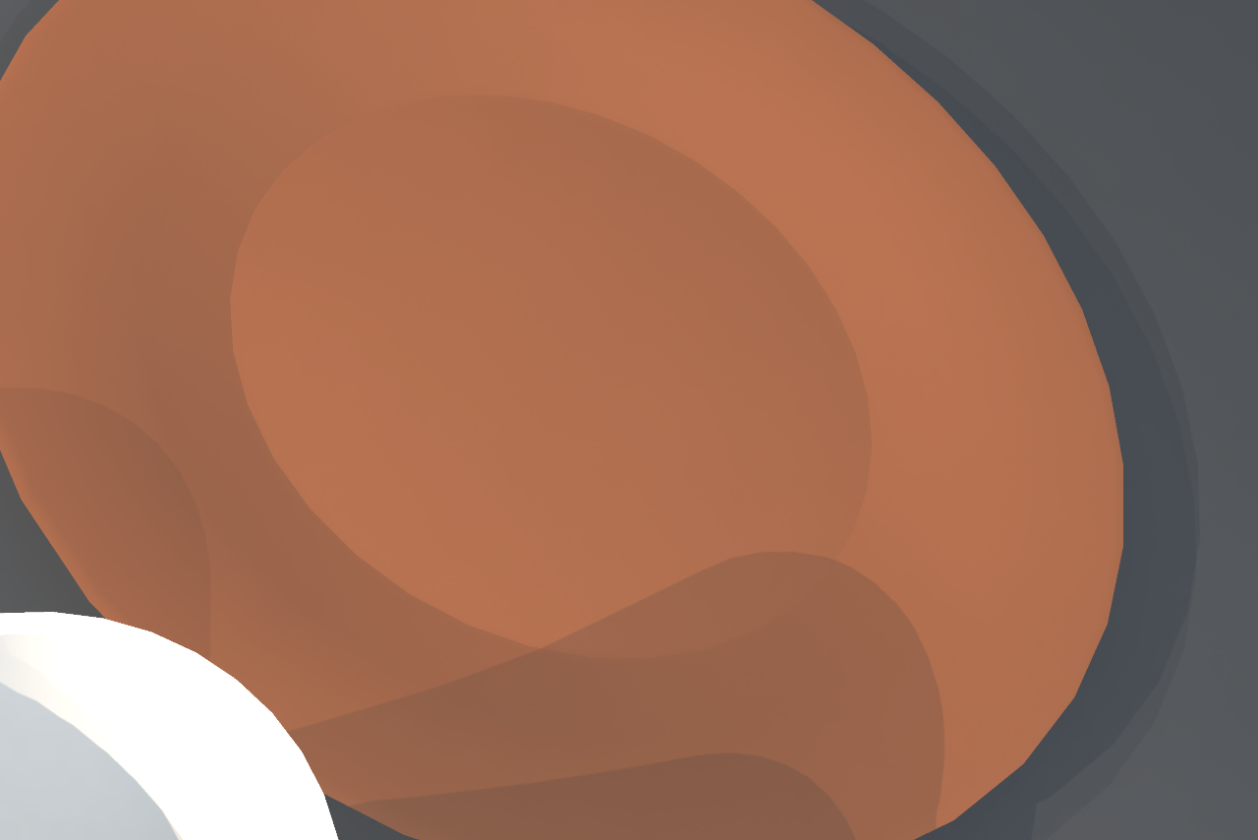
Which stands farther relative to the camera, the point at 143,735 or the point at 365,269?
the point at 365,269

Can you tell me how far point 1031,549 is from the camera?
419 mm

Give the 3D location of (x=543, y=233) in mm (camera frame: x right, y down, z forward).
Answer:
(-20, -44, 435)

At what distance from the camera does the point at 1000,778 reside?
37.3 centimetres

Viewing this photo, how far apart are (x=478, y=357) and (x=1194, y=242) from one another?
9.16 inches

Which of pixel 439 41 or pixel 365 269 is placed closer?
pixel 365 269

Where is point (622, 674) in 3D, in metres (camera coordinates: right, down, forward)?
(-0.001, 0.052, 0.376)

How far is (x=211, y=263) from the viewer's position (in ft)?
1.293

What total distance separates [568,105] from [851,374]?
0.097 m

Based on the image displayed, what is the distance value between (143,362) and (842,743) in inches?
6.28

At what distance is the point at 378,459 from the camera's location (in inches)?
15.13

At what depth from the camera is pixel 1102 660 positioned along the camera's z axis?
1.416 feet

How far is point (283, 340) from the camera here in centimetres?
39.2

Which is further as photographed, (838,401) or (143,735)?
(838,401)

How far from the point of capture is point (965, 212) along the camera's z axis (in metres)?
0.471

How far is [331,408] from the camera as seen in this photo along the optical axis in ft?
1.270

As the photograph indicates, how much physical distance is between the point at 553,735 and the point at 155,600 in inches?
3.14

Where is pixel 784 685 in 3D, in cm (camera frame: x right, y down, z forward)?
(3.2, 5.5, 38.5)

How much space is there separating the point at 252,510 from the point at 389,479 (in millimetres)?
32

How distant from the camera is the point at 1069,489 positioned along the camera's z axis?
430mm

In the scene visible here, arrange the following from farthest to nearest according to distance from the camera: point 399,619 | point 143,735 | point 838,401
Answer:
point 838,401
point 399,619
point 143,735

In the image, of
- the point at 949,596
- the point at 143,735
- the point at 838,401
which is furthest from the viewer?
the point at 838,401

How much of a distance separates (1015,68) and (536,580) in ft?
0.819
